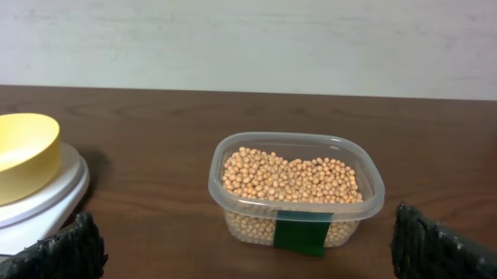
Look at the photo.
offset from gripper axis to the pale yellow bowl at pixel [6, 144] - 269 mm to the left and 75 mm down
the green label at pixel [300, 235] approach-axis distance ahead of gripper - 137 mm
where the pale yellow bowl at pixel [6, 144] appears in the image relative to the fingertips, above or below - above
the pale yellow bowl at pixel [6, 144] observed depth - 333 mm
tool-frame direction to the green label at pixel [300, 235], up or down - down
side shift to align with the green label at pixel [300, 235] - 55 mm to the right
